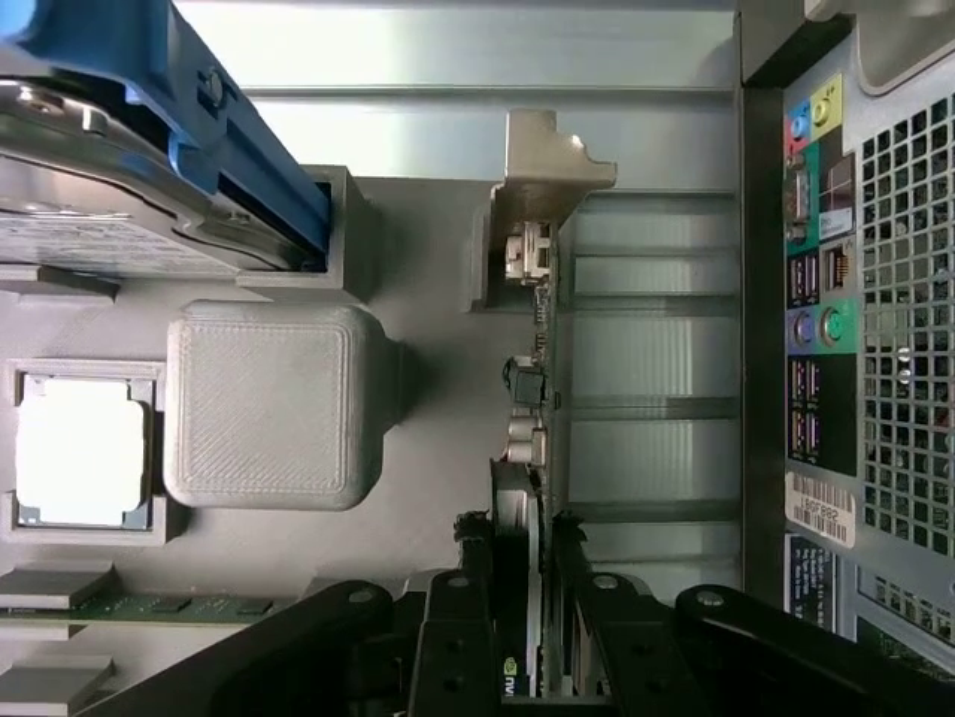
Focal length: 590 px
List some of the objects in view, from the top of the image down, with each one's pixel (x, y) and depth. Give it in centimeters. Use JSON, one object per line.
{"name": "hard drive", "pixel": [82, 190], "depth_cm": 9.8}
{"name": "gray plastic box", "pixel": [270, 405], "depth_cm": 7.8}

